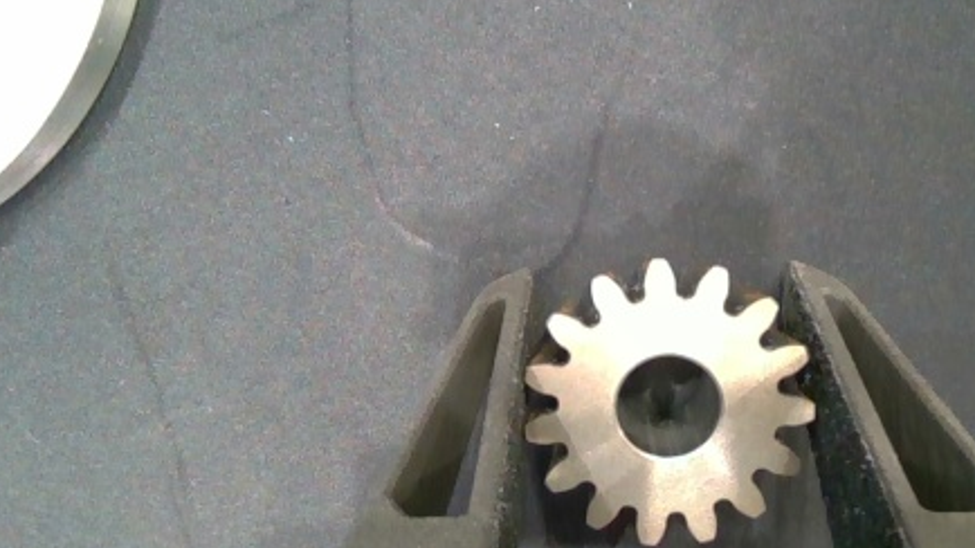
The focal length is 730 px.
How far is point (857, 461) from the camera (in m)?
0.09
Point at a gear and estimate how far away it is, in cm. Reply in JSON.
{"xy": [666, 418], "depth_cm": 11.9}
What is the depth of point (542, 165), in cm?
12.3
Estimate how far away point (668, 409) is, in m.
0.12
